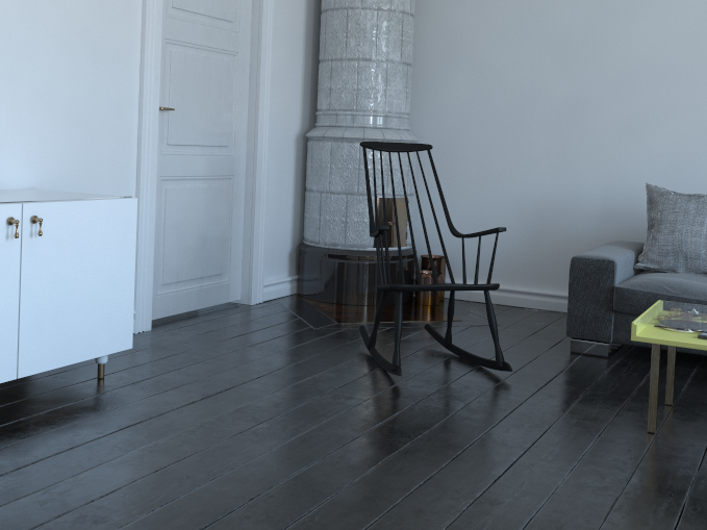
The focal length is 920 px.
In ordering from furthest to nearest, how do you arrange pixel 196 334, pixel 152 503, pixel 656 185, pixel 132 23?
pixel 656 185 → pixel 196 334 → pixel 132 23 → pixel 152 503

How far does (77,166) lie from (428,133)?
8.61ft

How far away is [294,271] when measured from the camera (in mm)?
5979

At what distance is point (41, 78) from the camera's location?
3.88 meters

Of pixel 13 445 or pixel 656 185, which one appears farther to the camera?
pixel 656 185

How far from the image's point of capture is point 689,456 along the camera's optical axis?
311 cm

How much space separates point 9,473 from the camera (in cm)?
269

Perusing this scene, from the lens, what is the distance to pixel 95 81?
13.7 ft

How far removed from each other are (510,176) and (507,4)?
1093 millimetres

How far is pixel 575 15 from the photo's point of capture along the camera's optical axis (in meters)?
5.53

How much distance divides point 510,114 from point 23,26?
123 inches

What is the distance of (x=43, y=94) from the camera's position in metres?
3.90

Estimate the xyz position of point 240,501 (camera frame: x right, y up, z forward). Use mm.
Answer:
(-309, -639, 2566)

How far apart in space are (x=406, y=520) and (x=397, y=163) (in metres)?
3.41

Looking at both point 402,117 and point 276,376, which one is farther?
point 402,117

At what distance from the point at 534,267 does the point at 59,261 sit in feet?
10.9

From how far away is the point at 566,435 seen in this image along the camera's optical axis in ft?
10.7

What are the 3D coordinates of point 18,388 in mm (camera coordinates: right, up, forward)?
(-1275, -467, 3539)

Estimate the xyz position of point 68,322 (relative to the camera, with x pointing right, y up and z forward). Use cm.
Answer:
(-105, -21, 342)

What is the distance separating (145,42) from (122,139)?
0.49 metres

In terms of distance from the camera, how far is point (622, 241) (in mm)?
5364

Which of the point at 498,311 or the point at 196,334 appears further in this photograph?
the point at 498,311

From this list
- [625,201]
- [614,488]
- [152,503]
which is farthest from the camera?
[625,201]
